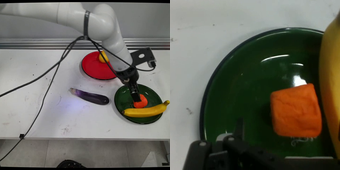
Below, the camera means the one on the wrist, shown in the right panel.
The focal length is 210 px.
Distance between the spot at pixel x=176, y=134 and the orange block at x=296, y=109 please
148 mm

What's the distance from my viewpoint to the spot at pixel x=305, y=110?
215 mm

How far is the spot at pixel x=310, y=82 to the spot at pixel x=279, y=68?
44 mm

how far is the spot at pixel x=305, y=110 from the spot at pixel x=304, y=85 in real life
29 mm

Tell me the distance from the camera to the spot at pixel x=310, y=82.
280 mm

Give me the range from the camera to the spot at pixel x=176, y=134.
261 mm

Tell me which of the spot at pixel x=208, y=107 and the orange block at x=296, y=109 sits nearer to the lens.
the orange block at x=296, y=109

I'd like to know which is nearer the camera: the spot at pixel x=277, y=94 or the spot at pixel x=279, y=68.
the spot at pixel x=277, y=94

